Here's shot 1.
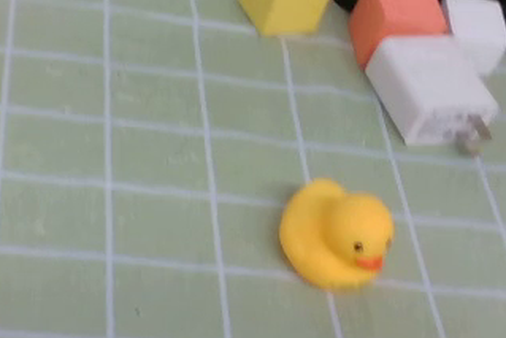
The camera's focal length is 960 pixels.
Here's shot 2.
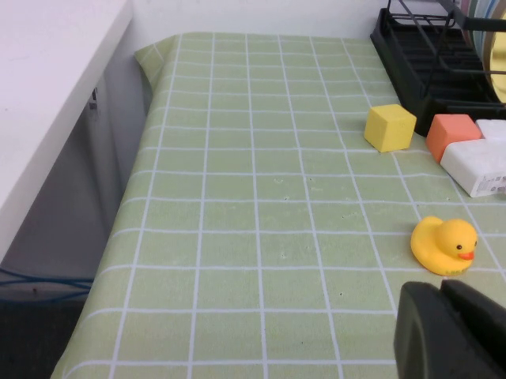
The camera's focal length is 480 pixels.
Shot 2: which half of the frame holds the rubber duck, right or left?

Right.

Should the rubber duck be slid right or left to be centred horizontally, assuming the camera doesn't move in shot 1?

Left.

